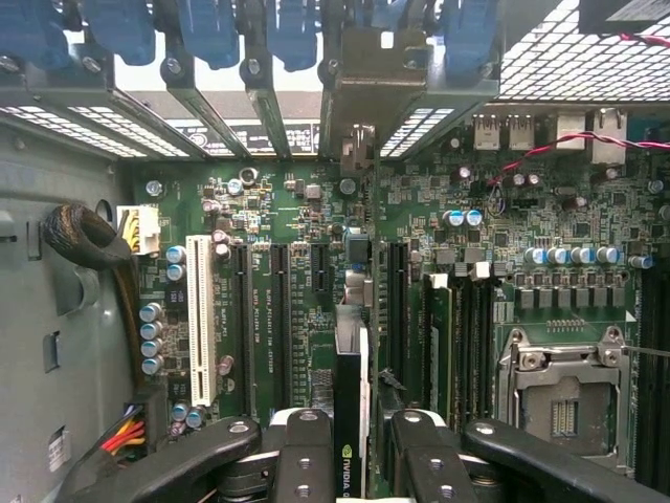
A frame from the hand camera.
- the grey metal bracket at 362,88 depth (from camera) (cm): 10.8
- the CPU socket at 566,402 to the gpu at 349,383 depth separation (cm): 11.2
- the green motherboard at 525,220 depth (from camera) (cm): 22.3
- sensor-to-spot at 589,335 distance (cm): 22.9
